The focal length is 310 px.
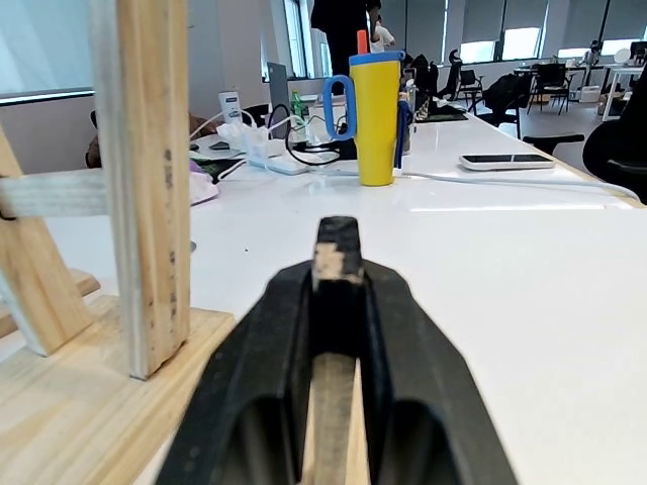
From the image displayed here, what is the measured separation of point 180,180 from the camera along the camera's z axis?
0.149 meters

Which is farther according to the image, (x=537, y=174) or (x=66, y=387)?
(x=537, y=174)

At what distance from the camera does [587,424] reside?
15.8 centimetres

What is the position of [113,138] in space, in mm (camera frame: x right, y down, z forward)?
(-87, -48, 125)

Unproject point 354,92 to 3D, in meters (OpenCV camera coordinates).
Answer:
(0.043, -0.269, 0.501)

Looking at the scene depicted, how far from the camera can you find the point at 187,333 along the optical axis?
19.3cm

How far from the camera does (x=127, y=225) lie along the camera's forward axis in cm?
13.7

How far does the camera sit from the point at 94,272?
12.75 inches

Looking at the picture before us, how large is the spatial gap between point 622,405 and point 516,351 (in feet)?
0.186

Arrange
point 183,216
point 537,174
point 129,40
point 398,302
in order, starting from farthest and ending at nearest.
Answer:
point 537,174, point 183,216, point 129,40, point 398,302

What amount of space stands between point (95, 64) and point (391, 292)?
0.139 meters

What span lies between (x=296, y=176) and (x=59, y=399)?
48.8cm

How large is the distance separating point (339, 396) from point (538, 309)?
0.214m

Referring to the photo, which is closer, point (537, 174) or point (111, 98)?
point (111, 98)

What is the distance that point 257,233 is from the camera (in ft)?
1.243

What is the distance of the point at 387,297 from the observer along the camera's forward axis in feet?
0.240

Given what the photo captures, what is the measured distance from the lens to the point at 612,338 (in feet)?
0.670

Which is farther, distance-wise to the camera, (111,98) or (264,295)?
(111,98)

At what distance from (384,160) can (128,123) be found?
0.455m

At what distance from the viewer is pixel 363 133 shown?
52.4cm

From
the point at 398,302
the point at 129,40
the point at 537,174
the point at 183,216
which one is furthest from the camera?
the point at 537,174

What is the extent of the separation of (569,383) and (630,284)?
0.445ft

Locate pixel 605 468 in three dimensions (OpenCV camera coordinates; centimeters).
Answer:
(13.0, 9.9, 14.0)
